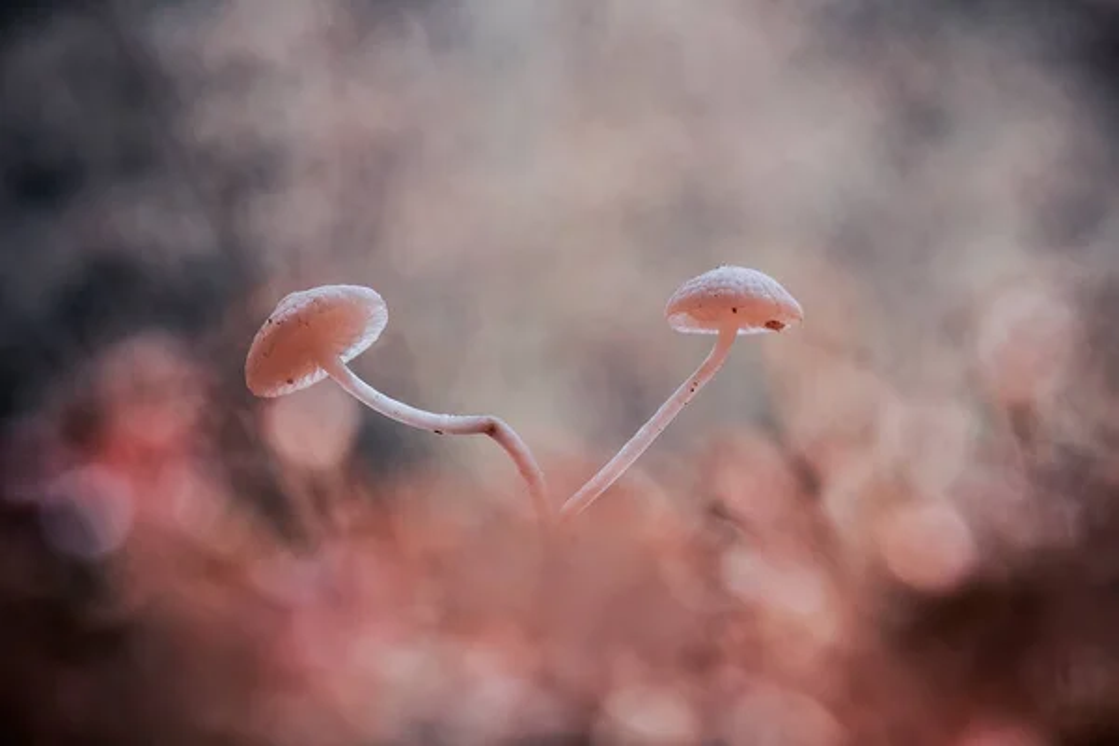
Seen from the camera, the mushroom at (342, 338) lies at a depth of 8 cm.
